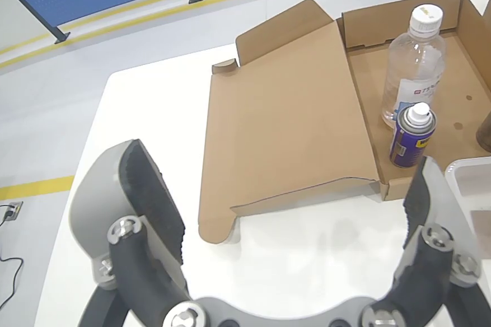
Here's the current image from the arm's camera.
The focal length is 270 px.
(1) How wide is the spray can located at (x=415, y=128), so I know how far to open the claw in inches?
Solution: 1.5 inches wide.
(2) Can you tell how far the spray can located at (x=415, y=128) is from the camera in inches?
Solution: Maybe 11.8 inches.
